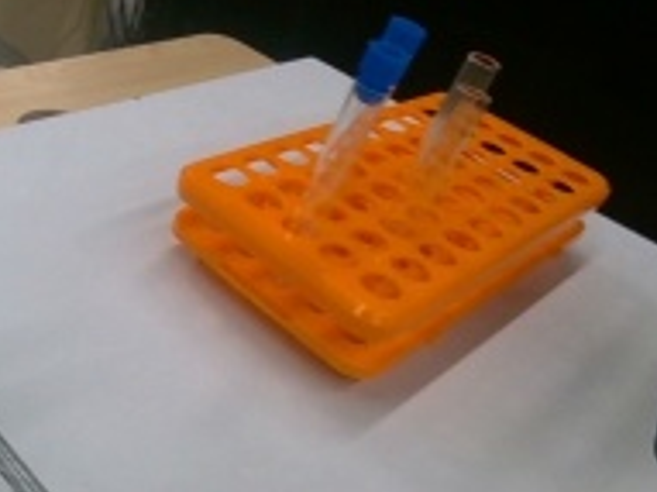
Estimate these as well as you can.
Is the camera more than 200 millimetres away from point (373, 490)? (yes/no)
yes
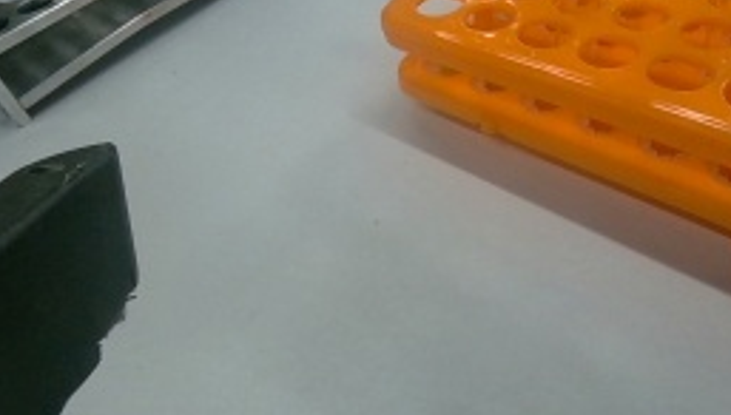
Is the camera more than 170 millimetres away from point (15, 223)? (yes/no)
no
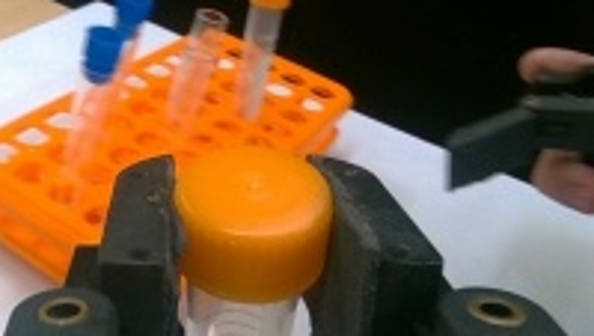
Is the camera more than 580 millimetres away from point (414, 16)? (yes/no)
yes
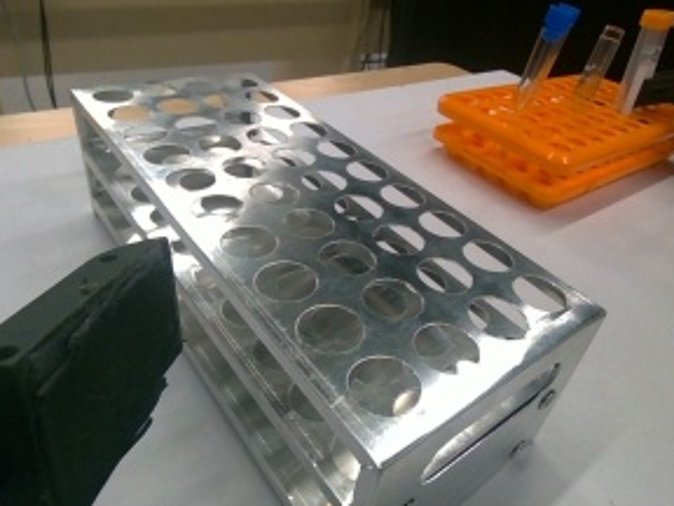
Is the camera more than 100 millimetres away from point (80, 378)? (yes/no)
no
